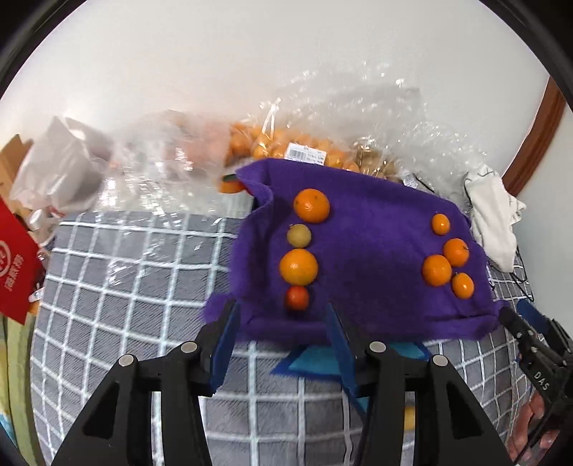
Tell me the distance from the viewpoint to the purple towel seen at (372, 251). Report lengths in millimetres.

The camera is 246 millimetres from the purple towel seen at (372, 251).

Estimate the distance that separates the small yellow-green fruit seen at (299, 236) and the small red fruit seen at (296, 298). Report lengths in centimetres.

Estimated: 6.6 centimetres.

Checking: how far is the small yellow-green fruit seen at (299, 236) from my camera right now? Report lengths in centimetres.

That's 22.1 centimetres.

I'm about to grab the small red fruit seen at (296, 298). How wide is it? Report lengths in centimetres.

Something like 2.1 centimetres.

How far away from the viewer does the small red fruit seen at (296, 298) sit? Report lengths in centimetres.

18.4 centimetres, roughly.

